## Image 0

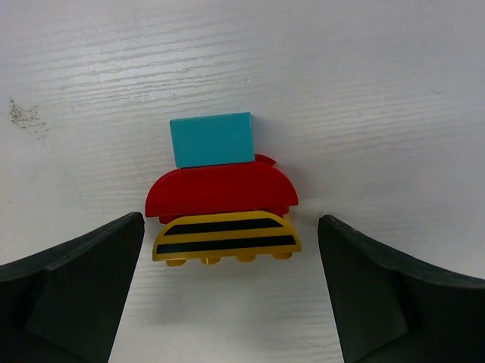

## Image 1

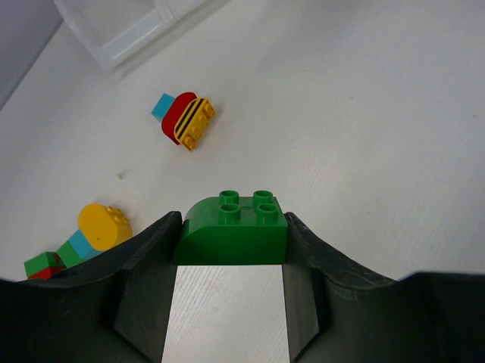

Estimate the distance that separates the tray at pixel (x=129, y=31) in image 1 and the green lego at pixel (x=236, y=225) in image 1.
I get 0.382m.
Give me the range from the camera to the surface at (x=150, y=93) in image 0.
The depth is 0.139m.
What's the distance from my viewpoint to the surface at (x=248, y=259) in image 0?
Close to 0.127m.
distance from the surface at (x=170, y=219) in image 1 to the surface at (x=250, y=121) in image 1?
Best guess: 0.262m.
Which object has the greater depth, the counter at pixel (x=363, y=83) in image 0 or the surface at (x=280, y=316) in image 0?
The surface at (x=280, y=316) in image 0 is further.
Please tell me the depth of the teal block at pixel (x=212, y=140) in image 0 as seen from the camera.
It's about 0.112m away.
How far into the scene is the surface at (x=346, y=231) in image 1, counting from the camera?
The camera is 0.318m from the surface at (x=346, y=231) in image 1.
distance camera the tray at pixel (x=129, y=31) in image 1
0.391m, roughly.
